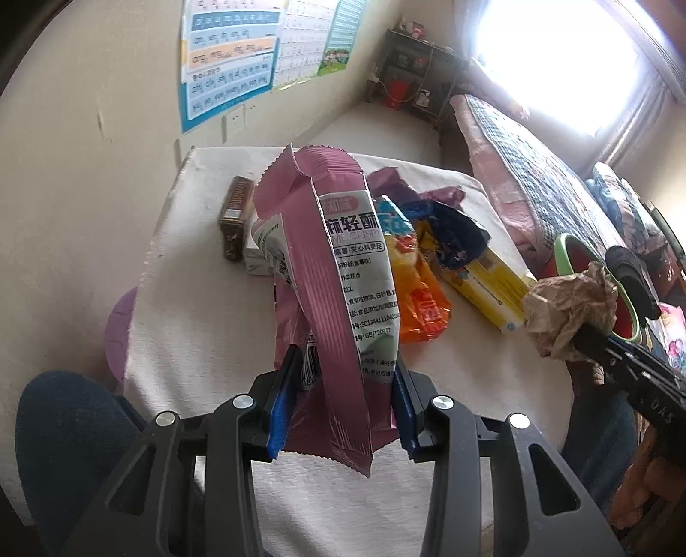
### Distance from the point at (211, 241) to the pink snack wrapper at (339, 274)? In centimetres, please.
About 20.8 centimetres.

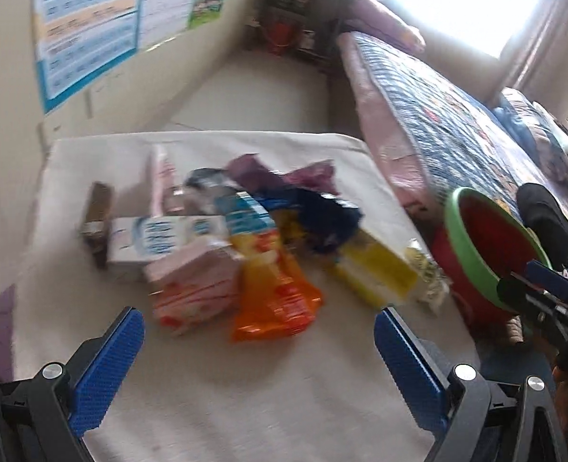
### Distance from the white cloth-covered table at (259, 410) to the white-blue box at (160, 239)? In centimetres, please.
About 17.8 centimetres.

